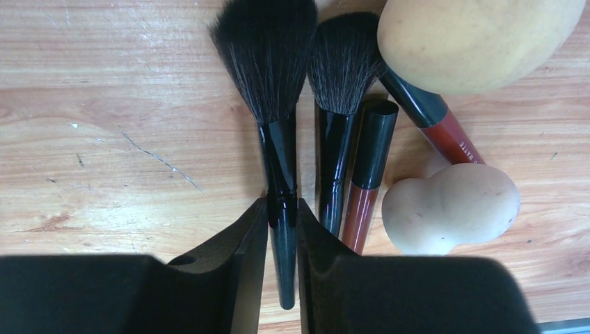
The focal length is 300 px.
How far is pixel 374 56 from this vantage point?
0.313 ft

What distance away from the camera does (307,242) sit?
3.45 inches

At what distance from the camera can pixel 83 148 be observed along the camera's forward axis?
12.0 cm

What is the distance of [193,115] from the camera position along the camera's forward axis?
0.380 ft

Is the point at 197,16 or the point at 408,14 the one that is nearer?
the point at 408,14

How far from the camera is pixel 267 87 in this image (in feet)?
0.331

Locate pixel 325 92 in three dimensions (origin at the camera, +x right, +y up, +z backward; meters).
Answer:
(0.012, 0.026, -0.105)

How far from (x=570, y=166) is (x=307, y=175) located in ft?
0.472

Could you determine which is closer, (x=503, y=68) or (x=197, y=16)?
(x=503, y=68)

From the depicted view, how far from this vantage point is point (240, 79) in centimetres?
10.1

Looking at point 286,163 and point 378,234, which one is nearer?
point 286,163

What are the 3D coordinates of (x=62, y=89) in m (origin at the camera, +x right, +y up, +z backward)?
(-0.080, 0.027, -0.104)

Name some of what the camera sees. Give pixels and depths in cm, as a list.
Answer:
- larger beige sponge (479, 38): 6.4 cm
- reddish-brown stick (366, 181): 13.1 cm
- smaller black brush (336, 111): 10.9 cm
- wooden bench (104, 104): 10.9 cm
- big-bristled black brush (273, 119): 10.8 cm
- beige gourd-shaped sponge (452, 209): 11.6 cm

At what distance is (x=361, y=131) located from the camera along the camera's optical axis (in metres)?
0.121

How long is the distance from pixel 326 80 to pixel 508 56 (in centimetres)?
5.1

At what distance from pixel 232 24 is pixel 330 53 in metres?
0.032

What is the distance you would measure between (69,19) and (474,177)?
148 millimetres

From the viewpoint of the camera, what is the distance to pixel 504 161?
15.1cm
